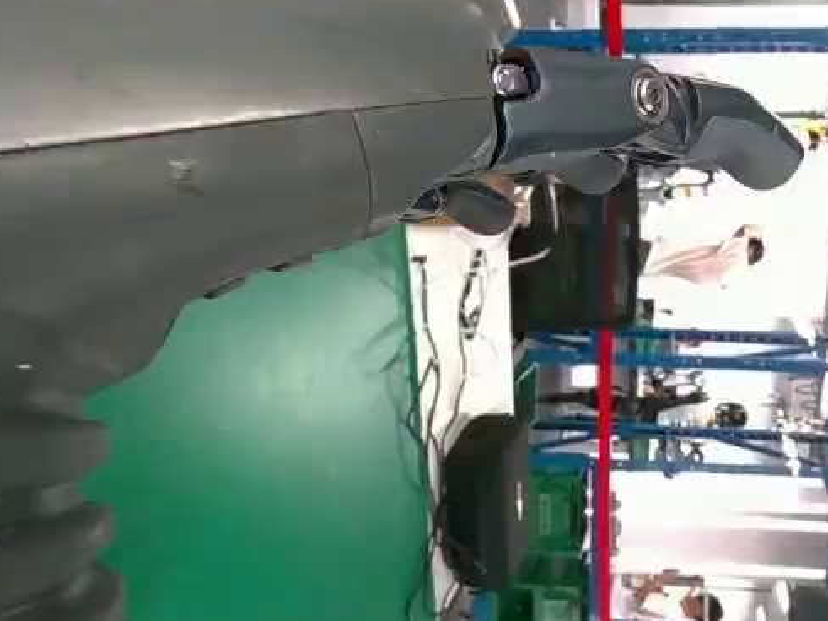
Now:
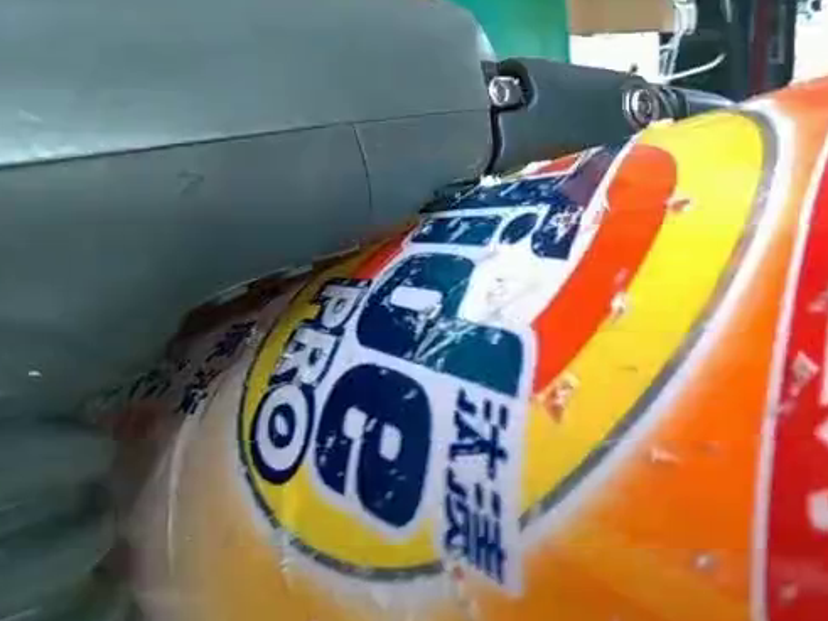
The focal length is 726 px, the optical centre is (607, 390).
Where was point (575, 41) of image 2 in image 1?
[413, 228]
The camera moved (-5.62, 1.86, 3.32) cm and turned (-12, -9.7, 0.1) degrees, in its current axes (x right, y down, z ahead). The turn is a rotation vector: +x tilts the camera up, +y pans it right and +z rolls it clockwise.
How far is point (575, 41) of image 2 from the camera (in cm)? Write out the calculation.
In image 1: (413, 228)
Lens distortion: small
Corrected for the turn = (413, 228) rotated by (12, 9.7, -0.1) degrees = (531, 66)
Parallax in x = 531 - 575 = -44 px
Pixels from centre = 531 - 607 = -76 px
Depth = (focal length · move right - pixels from centre · move ahead) / parallax = (726 · (-5.62) - (-76) · 3.32) / (-44) = (-4080.12 - (-252.32)) / (-44) = -3827.8 / (-44) = 87.0 cm
